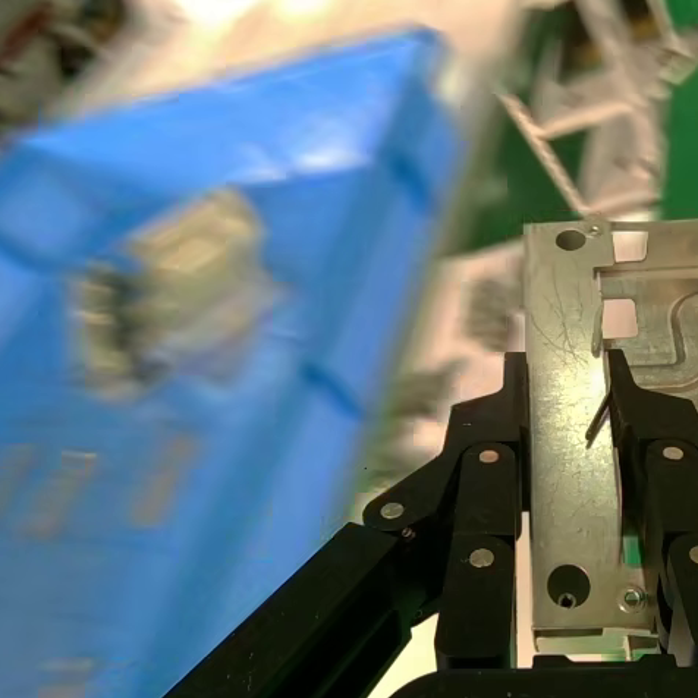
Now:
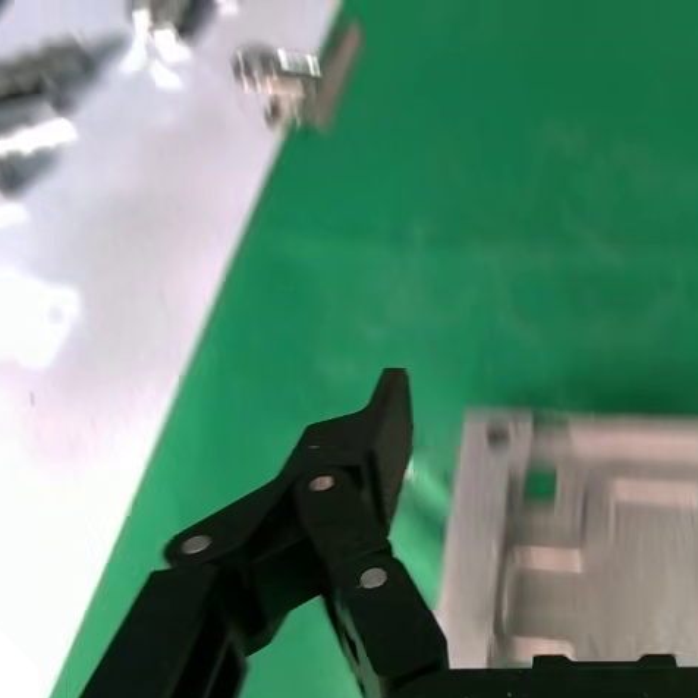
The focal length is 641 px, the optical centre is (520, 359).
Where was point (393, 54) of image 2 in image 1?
hidden
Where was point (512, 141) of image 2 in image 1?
out of view
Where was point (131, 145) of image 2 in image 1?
hidden
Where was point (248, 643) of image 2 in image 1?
on the gripper
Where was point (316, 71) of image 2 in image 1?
hidden
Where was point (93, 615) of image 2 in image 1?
out of view
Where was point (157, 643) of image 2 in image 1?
on the gripper
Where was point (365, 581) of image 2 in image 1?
on the gripper
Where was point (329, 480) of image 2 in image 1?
on the gripper
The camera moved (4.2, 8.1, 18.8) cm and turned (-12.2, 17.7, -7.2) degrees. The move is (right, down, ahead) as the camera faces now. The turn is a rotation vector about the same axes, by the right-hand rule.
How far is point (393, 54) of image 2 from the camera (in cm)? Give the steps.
In image 1: hidden, so can't triangulate
Depth ~ 34.8 cm
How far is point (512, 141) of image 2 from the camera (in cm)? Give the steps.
In image 1: out of view, so can't triangulate
Depth ~ 30.8 cm
